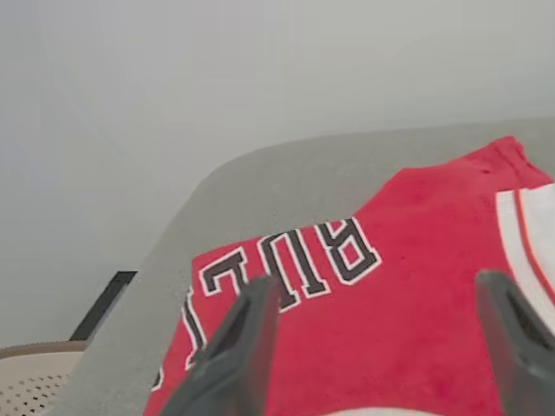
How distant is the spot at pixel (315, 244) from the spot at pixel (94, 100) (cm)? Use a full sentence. The vector from the spot at pixel (94, 100) to the spot at pixel (315, 244) has a length of 52 cm.
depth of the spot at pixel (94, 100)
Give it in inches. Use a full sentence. From the viewpoint of this photo, the spot at pixel (94, 100) is 28 in away.
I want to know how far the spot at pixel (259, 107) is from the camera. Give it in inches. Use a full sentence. In camera coordinates, the spot at pixel (259, 107) has a depth of 26 in.
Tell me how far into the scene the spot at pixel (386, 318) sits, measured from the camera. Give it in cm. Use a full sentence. The spot at pixel (386, 318) appears at a camera distance of 25 cm.
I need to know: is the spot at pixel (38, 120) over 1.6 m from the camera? No.
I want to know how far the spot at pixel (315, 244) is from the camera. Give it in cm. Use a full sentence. The spot at pixel (315, 244) sits 30 cm from the camera.
